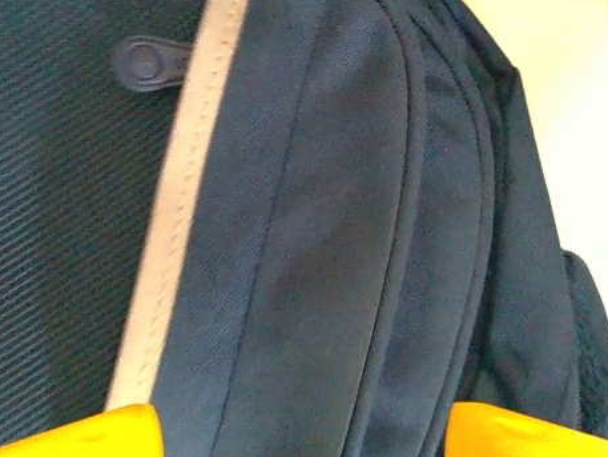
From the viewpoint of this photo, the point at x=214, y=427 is 133 millimetres away.
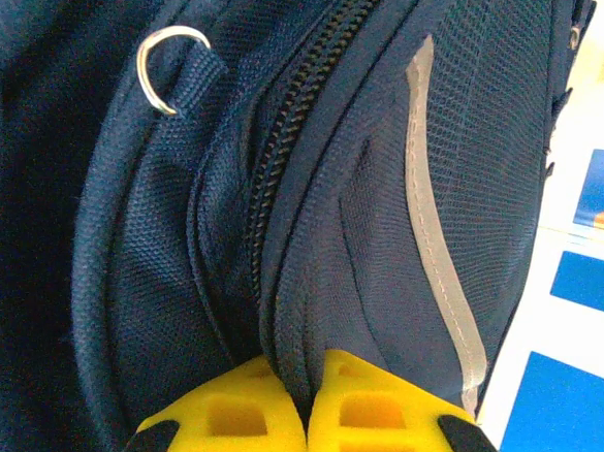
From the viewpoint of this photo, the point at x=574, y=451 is 664 millimetres away.
